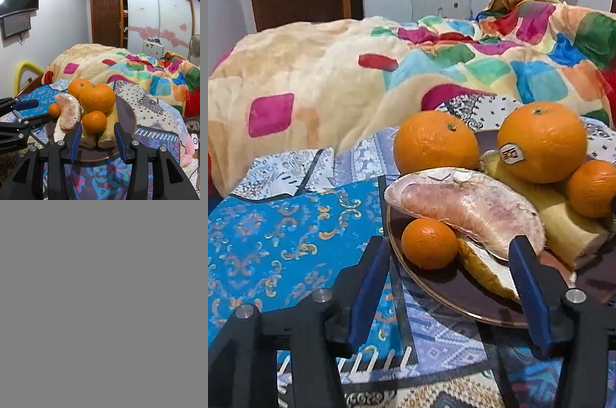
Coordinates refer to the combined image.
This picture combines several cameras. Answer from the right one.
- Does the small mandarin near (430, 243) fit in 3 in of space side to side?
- Yes.
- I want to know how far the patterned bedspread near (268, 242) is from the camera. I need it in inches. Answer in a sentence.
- The picture puts the patterned bedspread near (268, 242) at a depth of 7.4 in.
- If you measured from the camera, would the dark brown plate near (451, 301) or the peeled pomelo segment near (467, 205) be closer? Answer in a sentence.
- In the depth comparison of the dark brown plate near (451, 301) and the peeled pomelo segment near (467, 205), the closer one is the dark brown plate.
